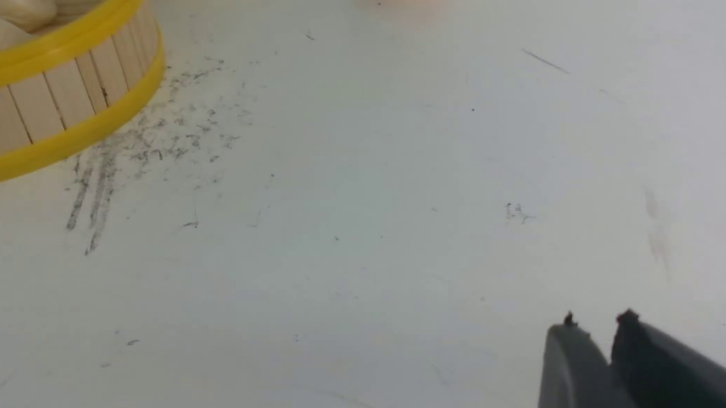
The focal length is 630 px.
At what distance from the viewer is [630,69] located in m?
0.408

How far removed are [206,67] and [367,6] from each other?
0.139m

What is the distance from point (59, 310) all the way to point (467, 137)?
225 millimetres

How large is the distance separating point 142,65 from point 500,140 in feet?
0.716

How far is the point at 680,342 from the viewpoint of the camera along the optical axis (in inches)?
9.94

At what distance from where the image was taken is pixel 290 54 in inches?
17.18

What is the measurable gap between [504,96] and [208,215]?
0.633 ft

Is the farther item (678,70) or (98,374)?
(678,70)

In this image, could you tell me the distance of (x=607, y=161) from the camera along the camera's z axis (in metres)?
0.339

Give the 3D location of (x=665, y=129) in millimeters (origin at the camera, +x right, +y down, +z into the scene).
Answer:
(168, -41, 358)

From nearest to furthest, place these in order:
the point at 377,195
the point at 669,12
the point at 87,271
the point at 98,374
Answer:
the point at 98,374
the point at 87,271
the point at 377,195
the point at 669,12

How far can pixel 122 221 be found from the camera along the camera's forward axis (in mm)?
314

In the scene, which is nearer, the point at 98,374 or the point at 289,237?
the point at 98,374

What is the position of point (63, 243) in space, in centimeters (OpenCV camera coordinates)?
(-14.4, 1.9, 30.2)

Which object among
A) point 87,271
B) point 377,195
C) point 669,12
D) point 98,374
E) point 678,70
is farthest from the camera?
point 669,12

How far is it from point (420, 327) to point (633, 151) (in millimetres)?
167

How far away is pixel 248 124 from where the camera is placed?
375 mm

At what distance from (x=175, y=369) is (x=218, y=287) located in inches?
1.71

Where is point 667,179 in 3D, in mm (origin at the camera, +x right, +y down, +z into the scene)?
(155, -12, 327)

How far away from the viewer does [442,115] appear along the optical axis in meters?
0.375

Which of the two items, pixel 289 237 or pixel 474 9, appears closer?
pixel 289 237

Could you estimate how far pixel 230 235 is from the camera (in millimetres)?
305

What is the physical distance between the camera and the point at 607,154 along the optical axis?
0.344 metres
